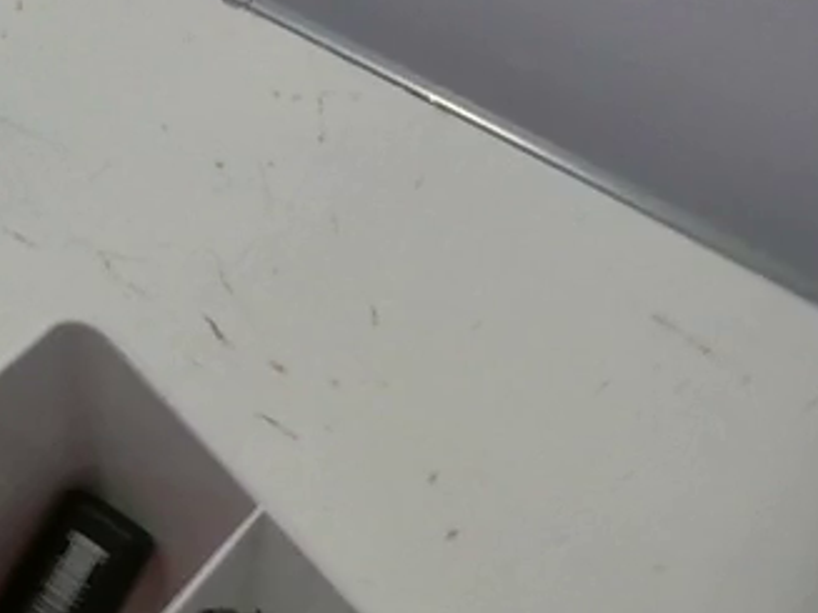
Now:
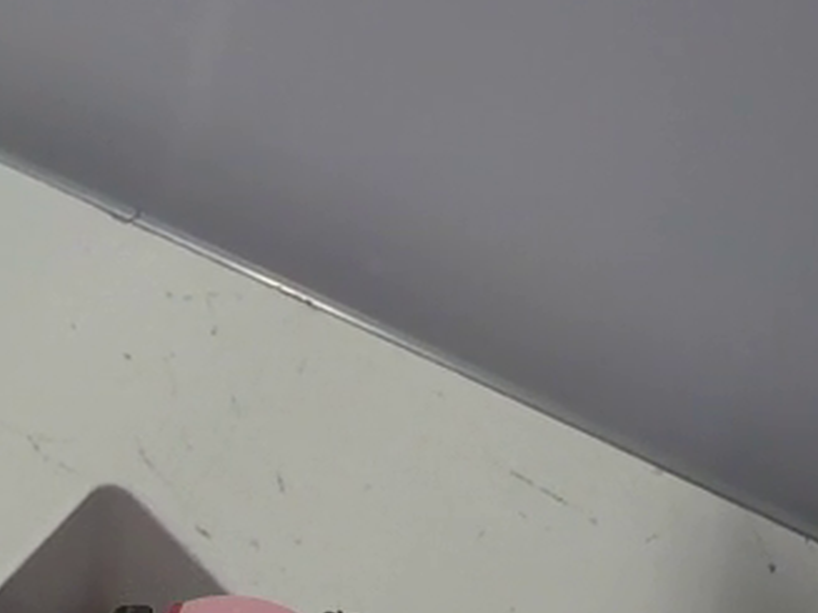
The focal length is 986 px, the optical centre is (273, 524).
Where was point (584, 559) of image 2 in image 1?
[725, 423]
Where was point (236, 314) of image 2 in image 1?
[350, 117]
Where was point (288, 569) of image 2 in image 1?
[370, 414]
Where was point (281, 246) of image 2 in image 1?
[417, 37]
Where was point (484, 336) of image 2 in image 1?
[648, 150]
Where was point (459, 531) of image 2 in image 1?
[577, 382]
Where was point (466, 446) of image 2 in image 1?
[602, 282]
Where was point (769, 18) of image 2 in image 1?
out of view
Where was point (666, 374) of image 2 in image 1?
out of view
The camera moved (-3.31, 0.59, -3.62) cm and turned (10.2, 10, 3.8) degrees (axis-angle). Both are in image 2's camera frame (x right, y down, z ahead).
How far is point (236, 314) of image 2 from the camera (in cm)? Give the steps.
In image 1: (350, 117)
Lens distortion: small
With the camera's turn undone = (350, 117) rotated by (-10.2, -10, -3.8) degrees = (157, 311)
Disparity in x = 157 - 236 = -79 px
Pixels from centre = 157 - 273 = -116 px
Depth = (focal length · move right - pixels from centre · move ahead) / disparity = (986 · (-3.31) - (-116) · (-3.62)) / (-79) = (-3263.66 - 419.92) / (-79) = -3683.58 / (-79) = 46.6 cm
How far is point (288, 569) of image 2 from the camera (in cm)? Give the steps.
In image 1: (370, 414)
Lens distortion: small
With the camera's turn undone = (370, 414) rotated by (-10.2, -10, -3.8) degrees = (195, 590)
Disparity in x = 195 - 288 = -93 px
Pixels from centre = 195 - 273 = -78 px
Depth = (focal length · move right - pixels from centre · move ahead) / disparity = (986 · (-3.31) - (-78) · (-3.62)) / (-93) = (-3263.66 - 282.36) / (-93) = -3546.02 / (-93) = 38.1 cm
